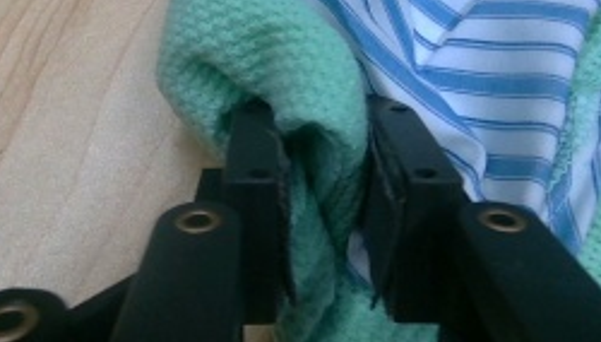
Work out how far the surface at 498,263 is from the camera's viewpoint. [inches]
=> ~2.5 inches
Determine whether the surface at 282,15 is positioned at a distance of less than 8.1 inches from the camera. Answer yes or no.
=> yes
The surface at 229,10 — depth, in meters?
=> ~0.090 meters
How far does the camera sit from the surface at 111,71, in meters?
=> ~0.119 meters
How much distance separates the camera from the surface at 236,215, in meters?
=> ~0.070 meters
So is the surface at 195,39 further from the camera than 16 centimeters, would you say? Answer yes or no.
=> no
